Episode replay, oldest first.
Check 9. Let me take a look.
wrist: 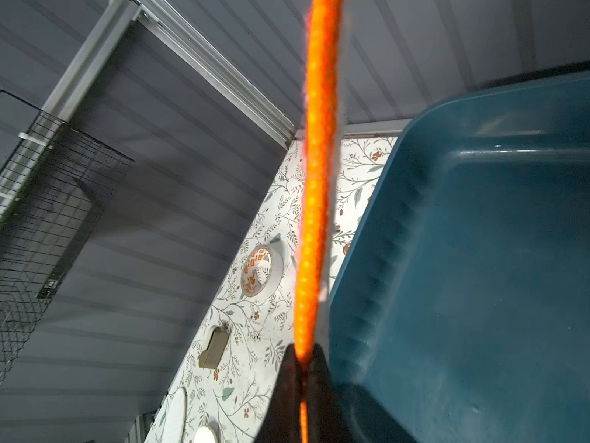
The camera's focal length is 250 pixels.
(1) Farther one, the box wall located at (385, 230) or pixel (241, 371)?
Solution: Pixel (241, 371).
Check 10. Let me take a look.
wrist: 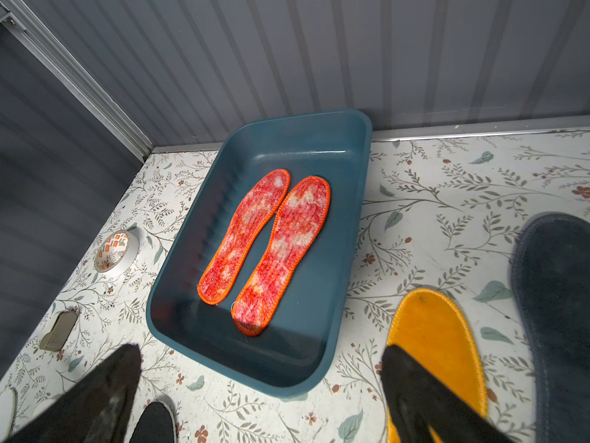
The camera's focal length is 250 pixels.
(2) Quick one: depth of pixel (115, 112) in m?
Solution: 0.596 m.
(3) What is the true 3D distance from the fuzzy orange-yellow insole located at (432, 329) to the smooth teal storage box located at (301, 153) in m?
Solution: 0.300 m.
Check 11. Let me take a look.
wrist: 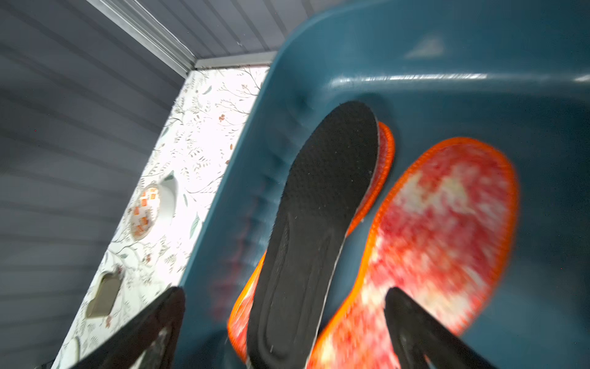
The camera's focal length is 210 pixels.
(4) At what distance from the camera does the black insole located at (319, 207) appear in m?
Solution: 0.182 m.
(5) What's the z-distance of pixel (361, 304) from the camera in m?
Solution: 0.149 m.
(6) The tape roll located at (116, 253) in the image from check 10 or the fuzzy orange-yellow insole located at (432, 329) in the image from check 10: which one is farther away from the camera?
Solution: The tape roll.
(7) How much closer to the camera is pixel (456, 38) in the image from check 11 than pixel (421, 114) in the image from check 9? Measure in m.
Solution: 0.114 m.
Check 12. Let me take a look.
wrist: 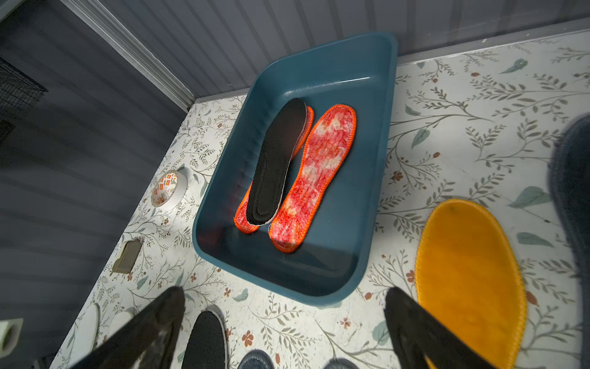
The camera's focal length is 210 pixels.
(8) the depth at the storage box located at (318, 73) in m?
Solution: 0.373 m.
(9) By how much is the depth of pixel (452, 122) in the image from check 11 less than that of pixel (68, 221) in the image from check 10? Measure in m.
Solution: 0.381 m.
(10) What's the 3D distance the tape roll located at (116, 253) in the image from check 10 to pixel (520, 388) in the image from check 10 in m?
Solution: 0.614 m.
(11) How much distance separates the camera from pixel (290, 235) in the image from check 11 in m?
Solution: 0.189 m.
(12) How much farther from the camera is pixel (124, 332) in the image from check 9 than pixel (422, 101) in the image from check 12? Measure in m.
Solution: 0.254 m.
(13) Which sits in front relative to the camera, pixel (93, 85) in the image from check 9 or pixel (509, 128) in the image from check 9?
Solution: Pixel (509, 128) in the image from check 9.
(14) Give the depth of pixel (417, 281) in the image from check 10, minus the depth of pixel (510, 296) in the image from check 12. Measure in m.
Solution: 0.124 m.
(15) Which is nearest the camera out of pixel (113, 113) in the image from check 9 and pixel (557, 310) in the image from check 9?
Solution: Pixel (557, 310) in the image from check 9.
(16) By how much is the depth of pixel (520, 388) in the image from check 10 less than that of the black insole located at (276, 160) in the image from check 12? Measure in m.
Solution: 0.111 m.
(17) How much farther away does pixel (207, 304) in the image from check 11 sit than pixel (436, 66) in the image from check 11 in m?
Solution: 0.030 m.
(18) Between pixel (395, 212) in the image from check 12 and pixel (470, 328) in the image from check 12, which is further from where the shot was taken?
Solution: Pixel (395, 212) in the image from check 12.
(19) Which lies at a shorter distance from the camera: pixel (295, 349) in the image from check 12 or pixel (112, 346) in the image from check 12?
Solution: Pixel (112, 346) in the image from check 12.
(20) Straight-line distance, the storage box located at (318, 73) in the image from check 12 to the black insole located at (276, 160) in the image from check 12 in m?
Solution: 0.168 m.
